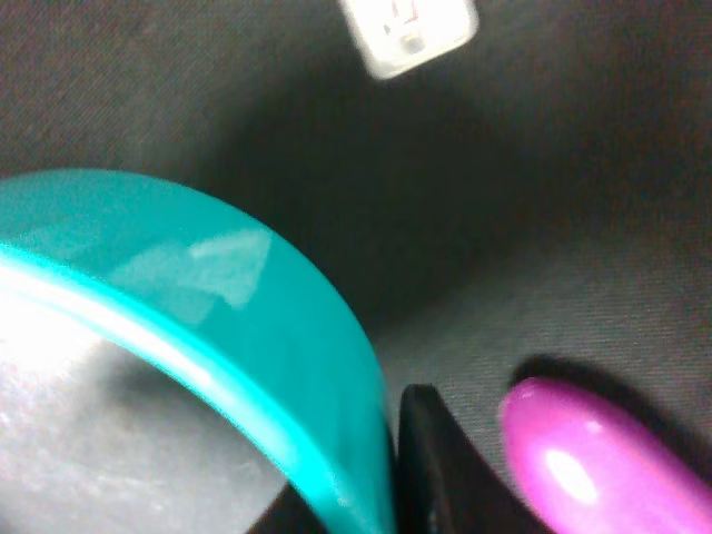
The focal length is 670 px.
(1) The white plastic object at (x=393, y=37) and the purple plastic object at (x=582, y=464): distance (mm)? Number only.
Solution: 161
